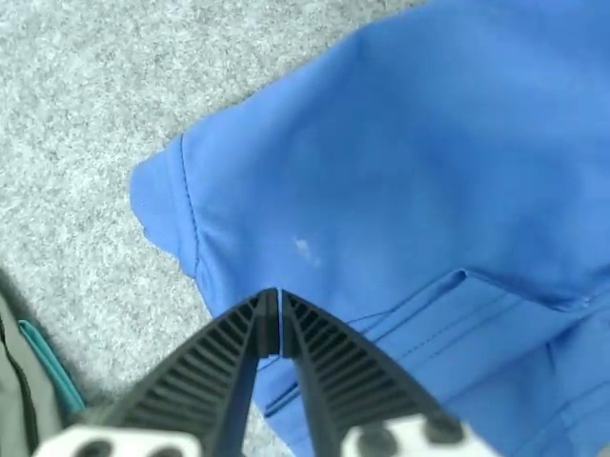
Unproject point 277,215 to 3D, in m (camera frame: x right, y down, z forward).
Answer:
(-0.011, -0.006, 0.178)

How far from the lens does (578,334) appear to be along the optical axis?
0.172 m

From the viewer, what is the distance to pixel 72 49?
0.695 feet

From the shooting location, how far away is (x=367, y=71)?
0.182m

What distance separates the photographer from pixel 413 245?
0.594ft

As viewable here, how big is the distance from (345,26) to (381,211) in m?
0.085

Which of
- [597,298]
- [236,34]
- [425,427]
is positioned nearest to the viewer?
[425,427]

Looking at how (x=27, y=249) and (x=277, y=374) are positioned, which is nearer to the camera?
(x=277, y=374)

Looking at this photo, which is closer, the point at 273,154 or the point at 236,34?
the point at 273,154

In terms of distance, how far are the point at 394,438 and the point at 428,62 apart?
0.156m

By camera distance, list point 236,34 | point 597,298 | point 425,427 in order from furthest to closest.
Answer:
point 236,34 > point 597,298 > point 425,427

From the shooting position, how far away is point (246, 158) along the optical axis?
0.172 metres

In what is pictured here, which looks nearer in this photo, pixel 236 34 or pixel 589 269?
pixel 589 269

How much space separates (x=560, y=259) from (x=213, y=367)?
0.484ft

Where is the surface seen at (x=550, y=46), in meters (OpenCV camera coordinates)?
(0.101, -0.075, 0.177)

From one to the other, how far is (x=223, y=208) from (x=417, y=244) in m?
0.082

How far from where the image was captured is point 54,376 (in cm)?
20.7

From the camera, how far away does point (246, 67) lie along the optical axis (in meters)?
0.199

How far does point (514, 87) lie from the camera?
0.179 meters

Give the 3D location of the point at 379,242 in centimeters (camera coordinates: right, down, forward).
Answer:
(3.2, 0.5, 18.3)

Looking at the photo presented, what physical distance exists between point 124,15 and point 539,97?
192 millimetres

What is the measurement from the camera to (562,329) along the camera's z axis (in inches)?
6.69

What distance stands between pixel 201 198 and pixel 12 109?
4.87 inches
